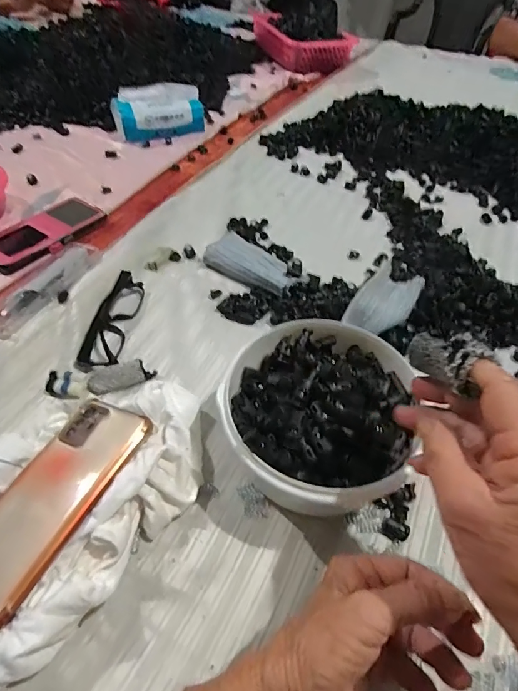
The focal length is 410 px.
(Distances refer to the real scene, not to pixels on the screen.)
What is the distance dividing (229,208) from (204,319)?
23.0cm

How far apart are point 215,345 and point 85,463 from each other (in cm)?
17.8

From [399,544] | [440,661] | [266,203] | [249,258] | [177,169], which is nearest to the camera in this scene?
[440,661]

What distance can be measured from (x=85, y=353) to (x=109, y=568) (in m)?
0.202

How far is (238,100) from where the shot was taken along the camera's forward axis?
926mm

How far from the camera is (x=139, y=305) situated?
48.1 centimetres

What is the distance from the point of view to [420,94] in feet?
3.140

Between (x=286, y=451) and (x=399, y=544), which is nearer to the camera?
(x=286, y=451)

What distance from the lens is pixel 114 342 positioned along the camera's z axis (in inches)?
17.10

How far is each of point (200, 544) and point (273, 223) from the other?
44.3 cm

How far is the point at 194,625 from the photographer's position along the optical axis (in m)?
0.281

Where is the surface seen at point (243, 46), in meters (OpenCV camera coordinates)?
(-0.044, -0.853, 1.170)

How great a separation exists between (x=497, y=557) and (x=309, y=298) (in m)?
0.342

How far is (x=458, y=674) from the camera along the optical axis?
0.740 feet

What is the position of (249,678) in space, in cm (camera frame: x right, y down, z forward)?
(-0.5, 17.1, 21.0)

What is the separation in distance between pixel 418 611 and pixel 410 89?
1.097 meters

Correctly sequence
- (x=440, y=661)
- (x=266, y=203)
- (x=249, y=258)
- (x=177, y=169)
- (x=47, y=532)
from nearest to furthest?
1. (x=440, y=661)
2. (x=47, y=532)
3. (x=249, y=258)
4. (x=266, y=203)
5. (x=177, y=169)

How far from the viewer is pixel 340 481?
28.7 cm

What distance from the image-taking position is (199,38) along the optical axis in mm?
1050

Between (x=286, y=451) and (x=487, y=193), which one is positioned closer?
(x=286, y=451)

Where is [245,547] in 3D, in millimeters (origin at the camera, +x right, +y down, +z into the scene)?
(-10, 155, 316)

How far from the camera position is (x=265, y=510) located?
13.14 inches
